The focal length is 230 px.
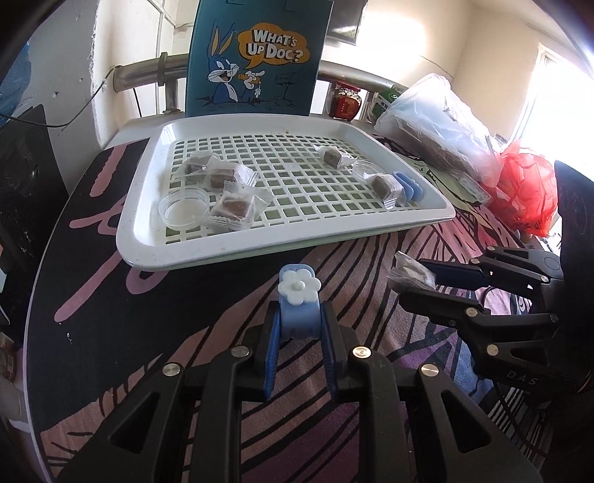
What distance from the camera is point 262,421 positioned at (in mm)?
92

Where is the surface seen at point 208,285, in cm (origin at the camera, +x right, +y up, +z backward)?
(-6.0, -2.4, -14.1)

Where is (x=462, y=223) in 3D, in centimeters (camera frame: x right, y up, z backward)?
(24.3, 3.9, -27.5)

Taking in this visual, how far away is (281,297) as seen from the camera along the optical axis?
116mm

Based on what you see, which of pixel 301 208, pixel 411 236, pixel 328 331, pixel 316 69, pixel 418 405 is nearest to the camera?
pixel 418 405

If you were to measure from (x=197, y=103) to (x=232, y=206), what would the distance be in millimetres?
333

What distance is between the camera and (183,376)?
6.3 cm

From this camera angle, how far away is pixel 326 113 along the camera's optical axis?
538 mm

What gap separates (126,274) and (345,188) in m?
0.219

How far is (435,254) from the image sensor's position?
0.210 m

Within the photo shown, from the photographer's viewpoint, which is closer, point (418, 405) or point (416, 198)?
point (418, 405)

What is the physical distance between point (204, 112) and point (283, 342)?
0.420m

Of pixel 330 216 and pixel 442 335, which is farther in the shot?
pixel 330 216

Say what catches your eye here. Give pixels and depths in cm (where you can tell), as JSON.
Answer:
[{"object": "red jar", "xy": [347, 100], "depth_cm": 47.1}, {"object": "white flower", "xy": [299, 295], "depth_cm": 11.5}, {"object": "red bag", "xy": [527, 189]}, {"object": "blue cartoon tote bag", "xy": [256, 55], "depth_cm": 31.0}, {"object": "white slotted tray", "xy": [148, 245]}]

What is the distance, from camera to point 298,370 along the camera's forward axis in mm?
116

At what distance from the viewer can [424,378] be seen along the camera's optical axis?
61 mm

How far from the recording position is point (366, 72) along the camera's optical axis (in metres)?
0.492

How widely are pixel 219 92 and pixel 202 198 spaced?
12.05 inches
